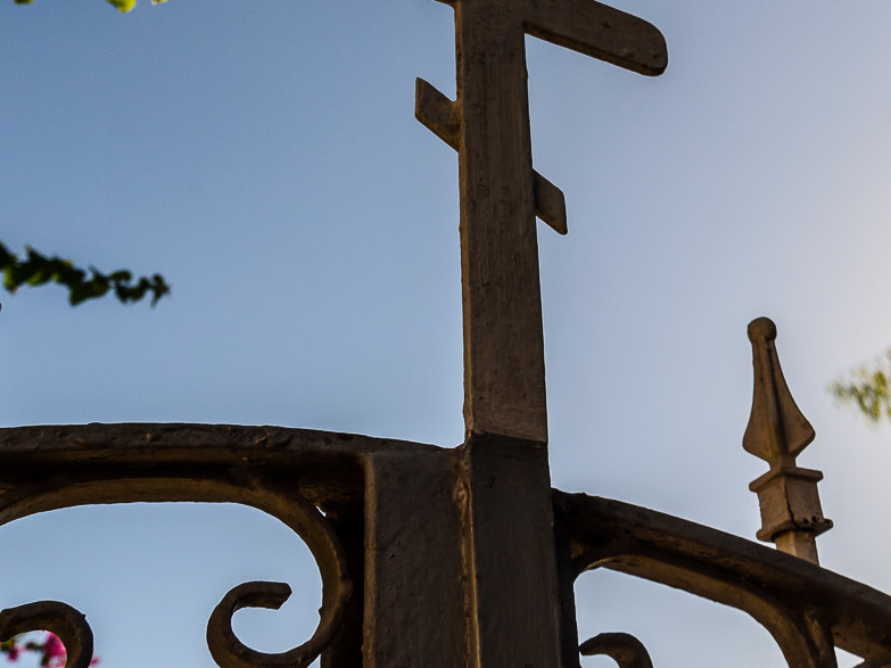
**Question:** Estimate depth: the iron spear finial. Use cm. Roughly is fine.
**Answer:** 74 cm.

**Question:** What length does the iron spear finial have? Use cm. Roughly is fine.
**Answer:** 12 cm.

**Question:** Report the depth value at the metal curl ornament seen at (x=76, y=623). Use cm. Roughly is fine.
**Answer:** 53 cm.

